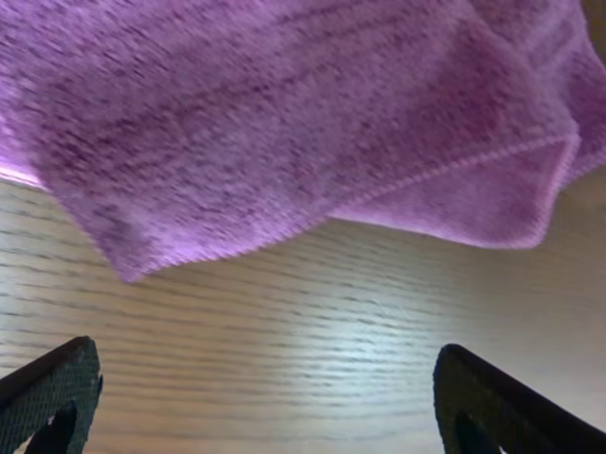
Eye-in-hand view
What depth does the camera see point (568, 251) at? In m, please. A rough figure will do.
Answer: 0.23 m.
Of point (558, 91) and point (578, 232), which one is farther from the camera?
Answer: Point (578, 232).
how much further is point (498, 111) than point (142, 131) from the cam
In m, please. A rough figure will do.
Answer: 0.04 m.
